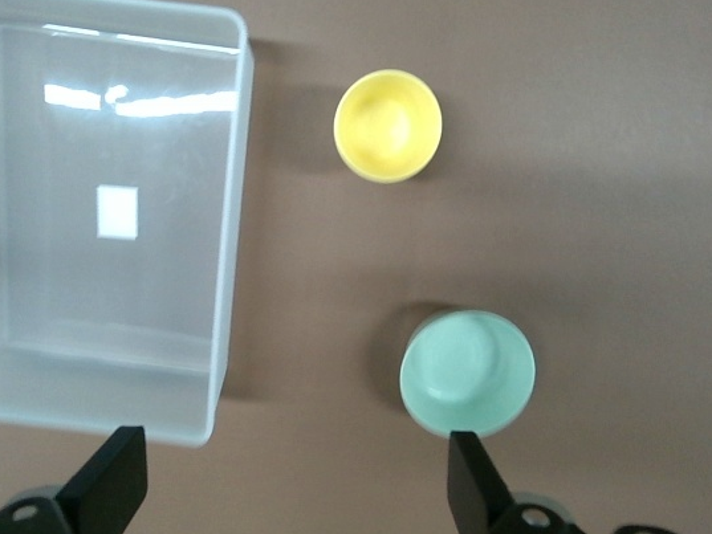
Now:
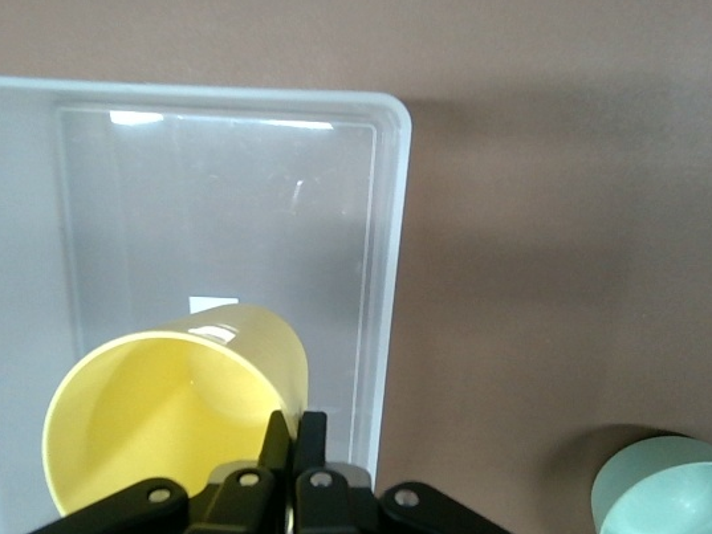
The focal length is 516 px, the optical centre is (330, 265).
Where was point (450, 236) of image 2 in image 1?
[299, 144]
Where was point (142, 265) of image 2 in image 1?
[60, 158]
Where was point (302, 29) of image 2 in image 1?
out of view
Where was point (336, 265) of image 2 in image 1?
[214, 164]
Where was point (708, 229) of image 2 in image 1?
[479, 148]
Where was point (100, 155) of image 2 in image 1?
[30, 65]
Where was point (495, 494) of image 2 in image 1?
[336, 359]
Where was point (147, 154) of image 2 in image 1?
[70, 67]
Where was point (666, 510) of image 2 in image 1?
[461, 371]
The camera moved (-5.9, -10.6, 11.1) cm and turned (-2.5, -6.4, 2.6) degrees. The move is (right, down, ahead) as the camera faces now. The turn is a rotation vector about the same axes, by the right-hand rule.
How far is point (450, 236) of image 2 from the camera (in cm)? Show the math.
Same point in image 1: (299, 144)
Lens distortion: small
Without the rotation = (299, 144) rotated by (2.5, 6.4, -2.6) degrees = (351, 120)
Parallax in y = 120 − 236 = -116 px
Pixels from centre = 120 − 265 = -145 px
Depth = (focal length × move down − pixels from centre × move ahead) / parallax = (516 × (-10.6) − (-145) × 11.1) / (-116) = (-5469.6 − (-1609.5)) / (-116) = -3860.1 / (-116) = 33.3 cm
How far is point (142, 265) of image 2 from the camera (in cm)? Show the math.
Same point in image 1: (60, 158)
Lens distortion: small
Without the rotation = (60, 158) rotated by (2.5, 6.4, -2.6) degrees = (123, 151)
Parallax in y = 151 − 265 = -114 px
Pixels from centre = 151 − 265 = -114 px
Depth = (focal length × move down − pixels from centre × move ahead) / parallax = (516 × (-10.6) − (-114) × 11.1) / (-114) = (-5469.6 − (-1265.4)) / (-114) = -4204.2 / (-114) = 36.9 cm
